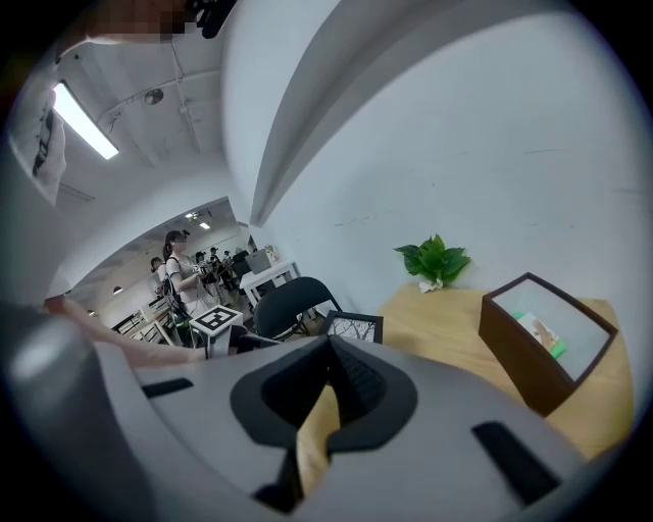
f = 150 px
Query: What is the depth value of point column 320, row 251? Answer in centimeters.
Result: 102.0
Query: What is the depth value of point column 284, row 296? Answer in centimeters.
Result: 82.1
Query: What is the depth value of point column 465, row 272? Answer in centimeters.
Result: 33.2
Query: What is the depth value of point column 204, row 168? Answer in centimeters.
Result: 210.1
